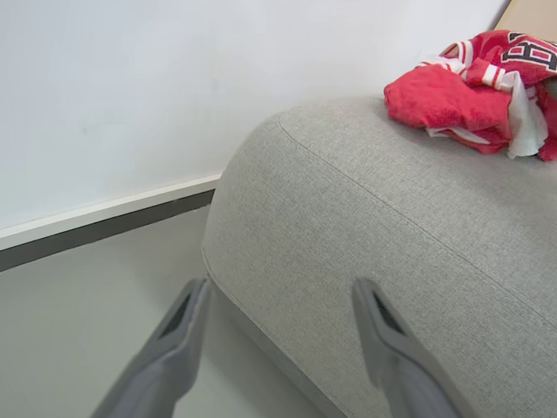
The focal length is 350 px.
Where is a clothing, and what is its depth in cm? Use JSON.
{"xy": [471, 95], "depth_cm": 34.7}
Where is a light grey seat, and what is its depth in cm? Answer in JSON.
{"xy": [522, 253], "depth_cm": 29.2}
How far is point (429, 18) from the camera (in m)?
0.913
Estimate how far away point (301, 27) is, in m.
0.632
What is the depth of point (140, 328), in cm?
51.6
